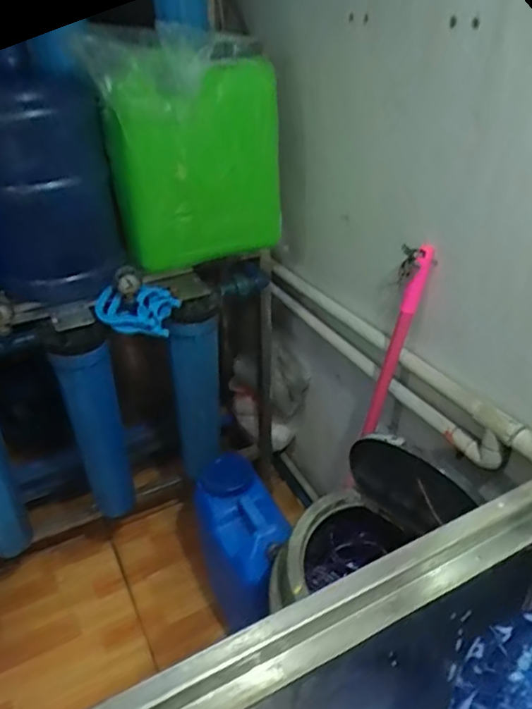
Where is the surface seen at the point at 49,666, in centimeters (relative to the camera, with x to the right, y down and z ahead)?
(-53.4, 76.8, 139.4)

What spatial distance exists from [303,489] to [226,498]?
58.0cm

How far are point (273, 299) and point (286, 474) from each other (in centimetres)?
64.6

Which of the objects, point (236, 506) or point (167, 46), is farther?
point (236, 506)

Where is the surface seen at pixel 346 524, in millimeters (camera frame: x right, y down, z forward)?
(157, 331, 1102)

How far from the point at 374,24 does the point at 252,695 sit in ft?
3.591

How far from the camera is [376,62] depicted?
3.657ft

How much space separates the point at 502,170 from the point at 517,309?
0.702 ft

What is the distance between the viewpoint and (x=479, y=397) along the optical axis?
982 millimetres

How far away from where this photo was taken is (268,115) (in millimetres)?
1203

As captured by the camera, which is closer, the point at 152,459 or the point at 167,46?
the point at 167,46

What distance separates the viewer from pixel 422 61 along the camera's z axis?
0.945 metres

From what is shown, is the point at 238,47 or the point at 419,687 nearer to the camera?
the point at 419,687

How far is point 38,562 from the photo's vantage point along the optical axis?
160.9 cm

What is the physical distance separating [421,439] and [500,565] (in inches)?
22.03

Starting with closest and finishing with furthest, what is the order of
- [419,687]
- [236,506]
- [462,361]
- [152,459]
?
[419,687] → [462,361] → [236,506] → [152,459]

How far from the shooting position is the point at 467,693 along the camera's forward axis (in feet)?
1.722

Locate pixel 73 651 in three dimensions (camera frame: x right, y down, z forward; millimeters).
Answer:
(-482, 743, 1417)

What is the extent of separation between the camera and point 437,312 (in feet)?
3.454

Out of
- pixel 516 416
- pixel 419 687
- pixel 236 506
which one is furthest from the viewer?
pixel 236 506

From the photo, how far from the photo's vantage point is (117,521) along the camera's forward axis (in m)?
1.665

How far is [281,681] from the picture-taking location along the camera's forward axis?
52.6cm

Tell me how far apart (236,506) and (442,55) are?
96.9cm
